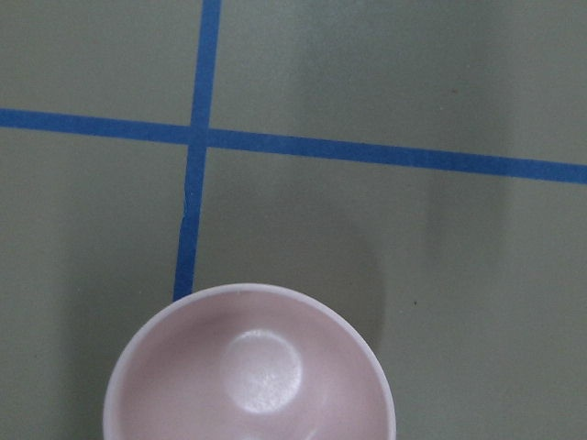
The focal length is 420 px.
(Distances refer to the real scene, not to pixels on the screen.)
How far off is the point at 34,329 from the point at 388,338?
0.20m

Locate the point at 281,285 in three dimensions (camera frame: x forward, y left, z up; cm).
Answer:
(23.2, 0.7, -3.7)

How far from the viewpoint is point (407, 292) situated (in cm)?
23.0

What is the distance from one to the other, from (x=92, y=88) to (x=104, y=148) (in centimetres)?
3.3

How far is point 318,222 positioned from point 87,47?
0.16m

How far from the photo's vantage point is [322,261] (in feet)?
0.76

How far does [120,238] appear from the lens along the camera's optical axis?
23.2cm

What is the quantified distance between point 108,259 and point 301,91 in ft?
0.46

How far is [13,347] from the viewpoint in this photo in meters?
0.23

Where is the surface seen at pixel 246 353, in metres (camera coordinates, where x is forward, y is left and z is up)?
(0.226, 0.025, -0.072)

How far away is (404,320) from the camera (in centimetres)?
23.1

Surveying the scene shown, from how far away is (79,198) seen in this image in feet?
0.76

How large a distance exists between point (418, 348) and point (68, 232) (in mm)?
202

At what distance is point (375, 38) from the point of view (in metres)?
0.23

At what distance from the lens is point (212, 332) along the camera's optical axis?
220mm

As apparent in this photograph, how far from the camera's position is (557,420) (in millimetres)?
231

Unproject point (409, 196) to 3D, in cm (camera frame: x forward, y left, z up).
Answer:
(22.8, -6.2, 1.2)

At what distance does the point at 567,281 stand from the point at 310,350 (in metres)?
0.14
